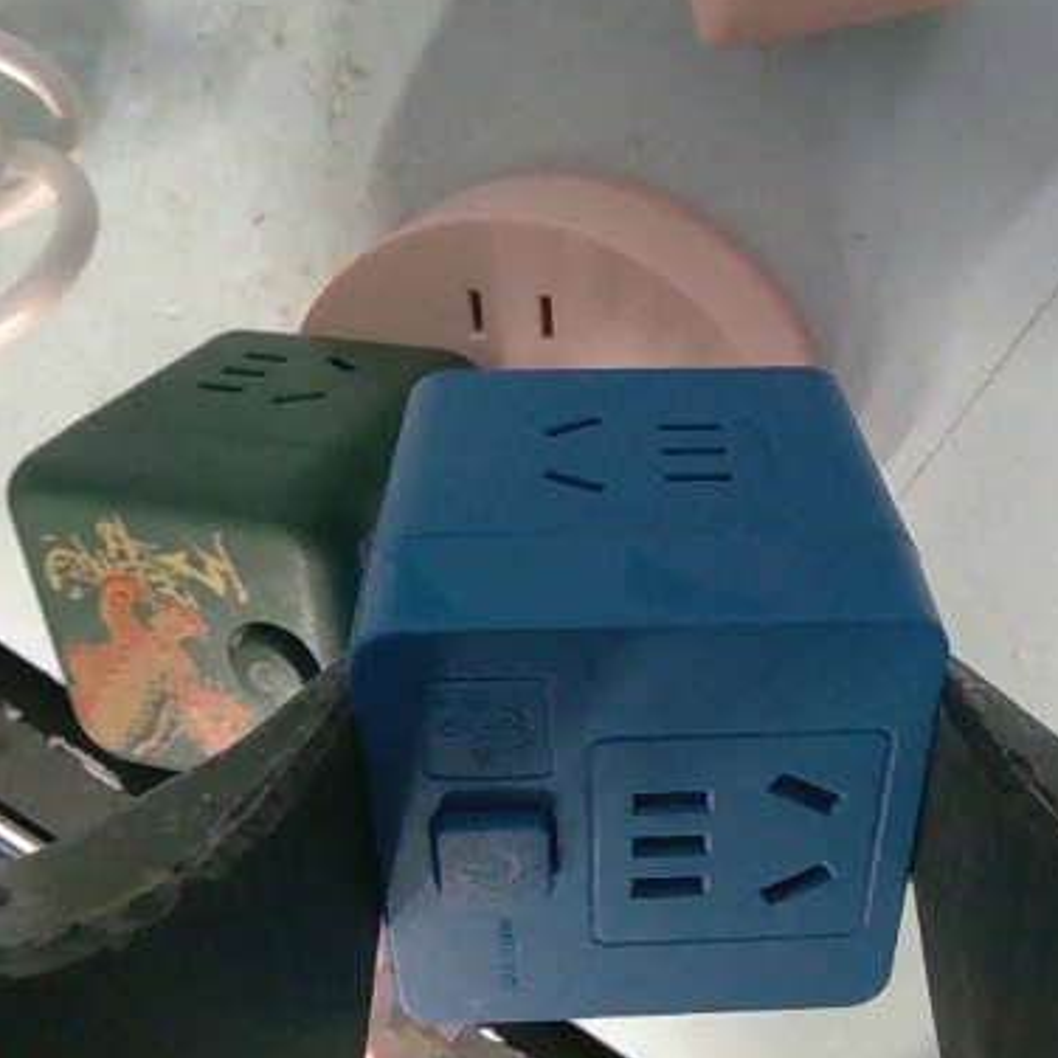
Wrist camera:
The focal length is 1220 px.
the blue cube socket at x=651, y=642 measured width = 2.2 inches
the blue cube socket at x=651, y=642 ↔ the green cube at x=195, y=502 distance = 3.3 inches
